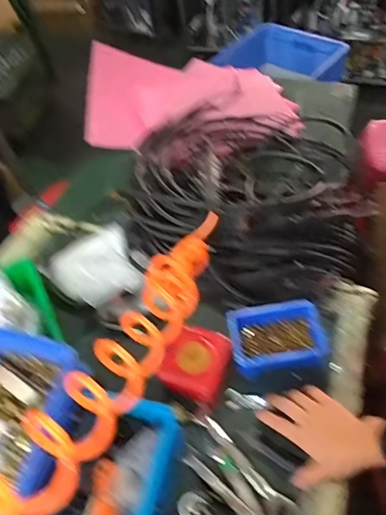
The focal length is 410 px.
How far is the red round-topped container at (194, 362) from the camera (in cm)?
68.4
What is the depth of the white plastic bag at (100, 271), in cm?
82.6
